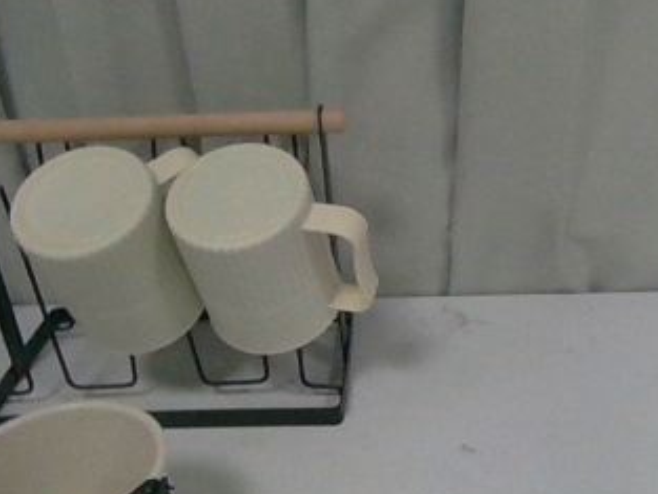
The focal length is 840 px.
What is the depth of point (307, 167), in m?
0.51
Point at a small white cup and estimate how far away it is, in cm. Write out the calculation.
Position in the image: (87, 213)
Edge pixels: (101, 145), (109, 349)
Size in pixels = √((109 - 101)² + (349 - 145)²) = 204 px
Real size ≈ 11.1 cm
Distance = focal length × real size / size in pixels = 840 × 11.1 / 204 = 45.7 cm
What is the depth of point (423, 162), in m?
0.57
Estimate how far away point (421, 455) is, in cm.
50.0
